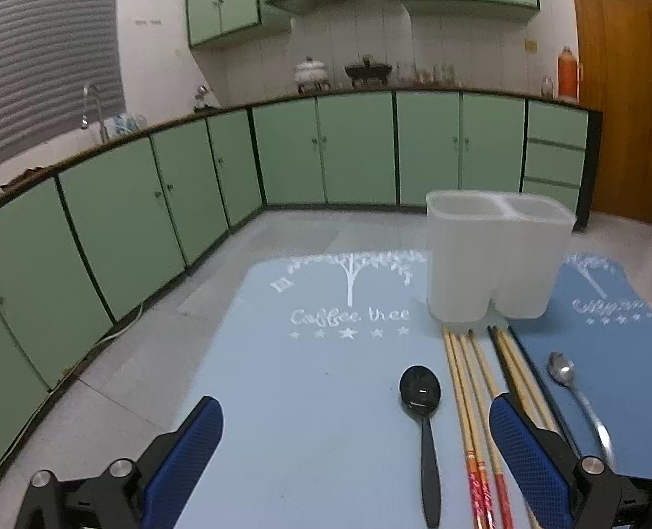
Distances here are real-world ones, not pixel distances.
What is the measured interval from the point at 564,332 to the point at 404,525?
0.267 metres

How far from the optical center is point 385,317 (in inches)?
13.85

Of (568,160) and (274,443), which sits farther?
(568,160)

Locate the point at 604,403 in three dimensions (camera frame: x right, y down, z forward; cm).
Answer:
(25.0, 11.8, 19.9)

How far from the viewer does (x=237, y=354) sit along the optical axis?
32.7 cm

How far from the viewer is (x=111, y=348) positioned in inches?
45.89

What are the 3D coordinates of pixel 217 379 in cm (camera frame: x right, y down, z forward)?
(-10.9, 11.0, 29.9)

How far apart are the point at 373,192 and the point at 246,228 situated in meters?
0.827

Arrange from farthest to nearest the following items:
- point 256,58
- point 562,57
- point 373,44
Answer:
point 256,58, point 373,44, point 562,57

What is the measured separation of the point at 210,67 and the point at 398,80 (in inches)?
59.67

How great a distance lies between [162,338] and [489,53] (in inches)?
97.94

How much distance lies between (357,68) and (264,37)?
3.223 feet

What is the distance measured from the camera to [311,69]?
6.223 feet

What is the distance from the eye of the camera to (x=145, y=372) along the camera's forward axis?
1.030 meters

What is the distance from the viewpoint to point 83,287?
105.9cm

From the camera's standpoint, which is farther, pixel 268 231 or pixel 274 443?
pixel 268 231

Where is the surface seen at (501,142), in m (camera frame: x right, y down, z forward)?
(0.932, -0.696, 1.535)

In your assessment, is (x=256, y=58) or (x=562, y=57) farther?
(x=256, y=58)

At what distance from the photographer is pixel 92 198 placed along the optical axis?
105.6 cm

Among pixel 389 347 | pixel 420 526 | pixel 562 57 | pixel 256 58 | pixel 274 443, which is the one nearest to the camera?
pixel 420 526

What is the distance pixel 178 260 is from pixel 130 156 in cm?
56.9

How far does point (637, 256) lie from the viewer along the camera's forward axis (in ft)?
4.264

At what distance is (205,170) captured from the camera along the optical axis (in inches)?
65.76
